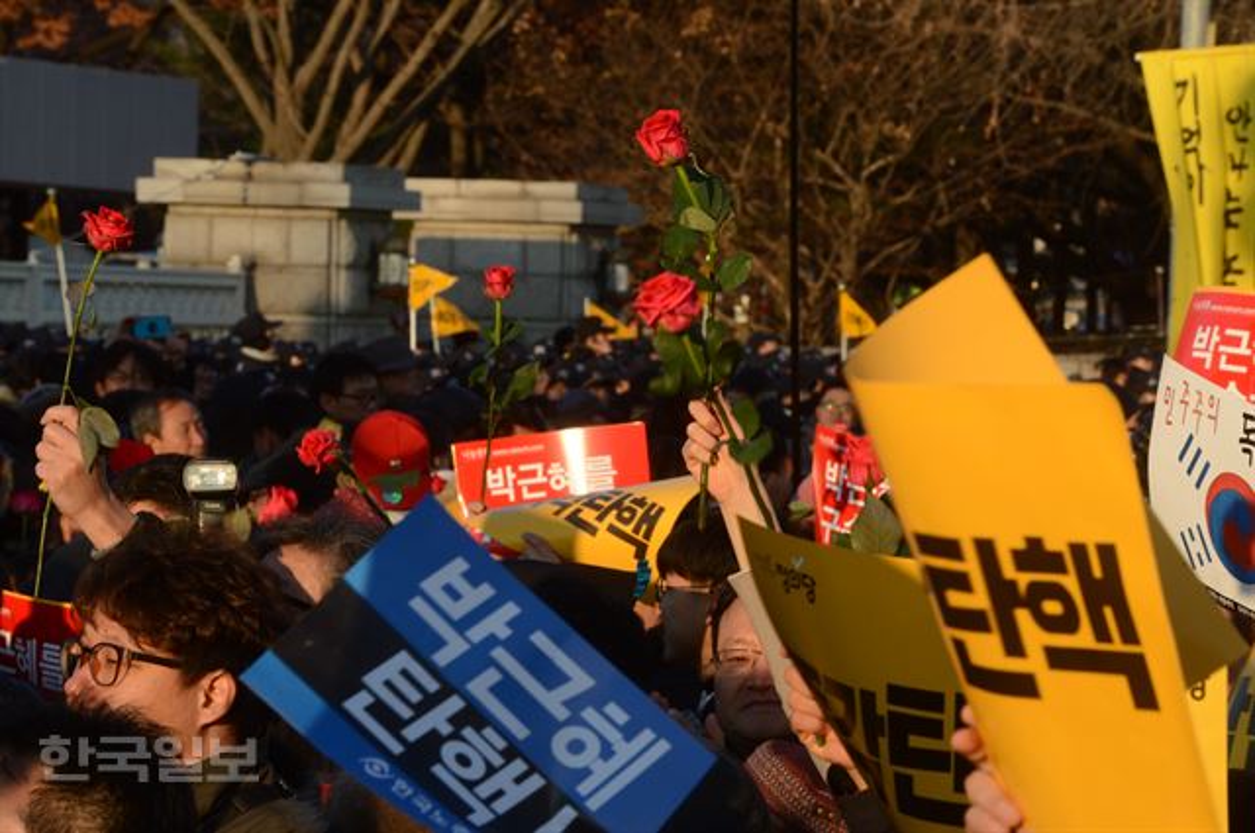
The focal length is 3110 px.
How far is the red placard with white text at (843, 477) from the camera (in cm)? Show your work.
Edge pixels: (822, 424), (830, 545)
Real size ~ 32.8 cm
Size in the image = sqrt((830 - 822)**2 + (545 - 424)**2) = 121 px
Depth = focal length * real size / size in the image = 3110 * 32.8 / 121 = 843.0 cm
